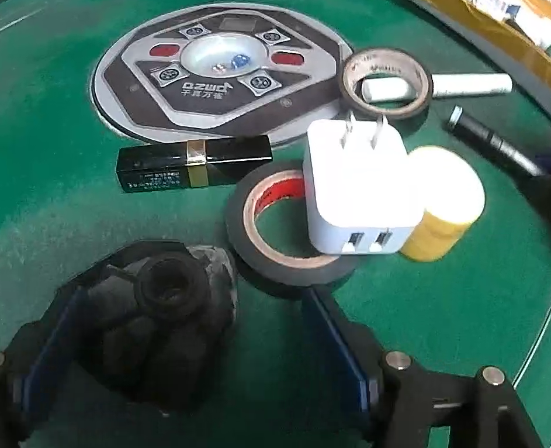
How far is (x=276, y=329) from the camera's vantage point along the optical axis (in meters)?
0.136

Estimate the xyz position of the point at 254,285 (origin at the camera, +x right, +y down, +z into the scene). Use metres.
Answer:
(-0.008, 0.024, 0.143)

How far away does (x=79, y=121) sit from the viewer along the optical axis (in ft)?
0.623

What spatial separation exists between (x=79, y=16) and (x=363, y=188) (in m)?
0.330

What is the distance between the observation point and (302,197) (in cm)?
16.1

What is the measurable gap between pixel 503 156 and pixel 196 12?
0.865 ft

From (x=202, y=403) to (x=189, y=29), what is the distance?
259mm

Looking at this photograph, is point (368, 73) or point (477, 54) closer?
point (368, 73)

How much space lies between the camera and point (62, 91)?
206 mm

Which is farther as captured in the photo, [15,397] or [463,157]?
[463,157]

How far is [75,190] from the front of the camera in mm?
162

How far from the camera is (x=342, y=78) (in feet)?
0.616

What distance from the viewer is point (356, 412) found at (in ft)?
0.245

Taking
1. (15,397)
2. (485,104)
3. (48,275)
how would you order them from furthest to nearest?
(485,104)
(48,275)
(15,397)

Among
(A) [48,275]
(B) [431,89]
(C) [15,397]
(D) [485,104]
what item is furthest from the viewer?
(D) [485,104]

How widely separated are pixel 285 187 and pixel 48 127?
0.154 m

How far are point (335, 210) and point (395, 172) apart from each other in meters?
0.030

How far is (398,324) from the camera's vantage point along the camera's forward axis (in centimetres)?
14.0

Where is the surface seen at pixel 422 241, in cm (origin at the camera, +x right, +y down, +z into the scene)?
(6.2, 0.8, 14.2)

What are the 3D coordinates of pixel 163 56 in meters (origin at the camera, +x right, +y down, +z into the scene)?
(-0.075, -0.119, 0.227)

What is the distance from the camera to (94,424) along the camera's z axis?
0.350ft

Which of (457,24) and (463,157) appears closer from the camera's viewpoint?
(463,157)

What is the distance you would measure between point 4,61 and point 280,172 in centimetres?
28.3
